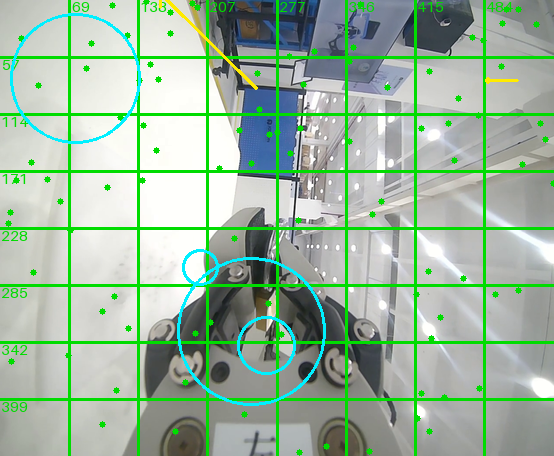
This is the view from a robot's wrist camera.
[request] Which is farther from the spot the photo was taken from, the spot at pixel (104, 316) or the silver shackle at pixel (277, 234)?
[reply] spot at pixel (104, 316)
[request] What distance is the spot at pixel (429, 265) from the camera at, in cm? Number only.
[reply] 397
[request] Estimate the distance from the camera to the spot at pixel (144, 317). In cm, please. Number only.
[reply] 25
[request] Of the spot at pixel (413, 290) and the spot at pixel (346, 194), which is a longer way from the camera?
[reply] spot at pixel (346, 194)
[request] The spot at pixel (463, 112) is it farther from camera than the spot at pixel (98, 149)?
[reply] Yes
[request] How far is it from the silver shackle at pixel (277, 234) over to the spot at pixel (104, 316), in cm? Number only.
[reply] 19
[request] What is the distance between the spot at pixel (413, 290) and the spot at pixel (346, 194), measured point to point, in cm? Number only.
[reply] 290
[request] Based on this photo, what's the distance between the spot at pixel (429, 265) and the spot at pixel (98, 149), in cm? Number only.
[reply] 495
